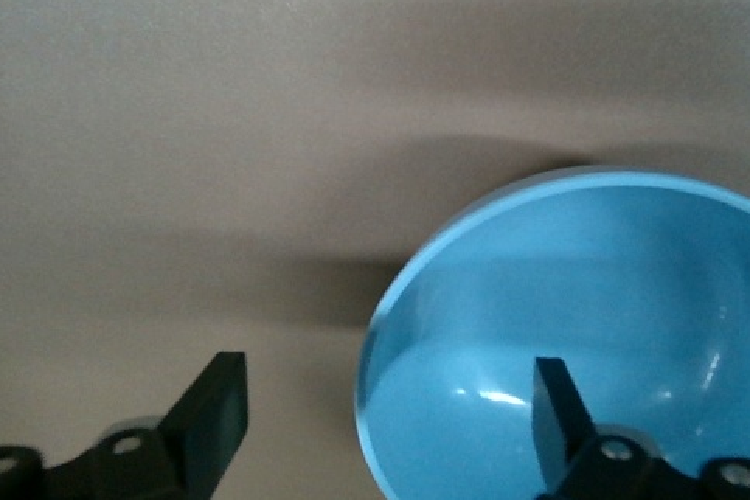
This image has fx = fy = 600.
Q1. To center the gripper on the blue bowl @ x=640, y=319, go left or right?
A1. Right, that's it.

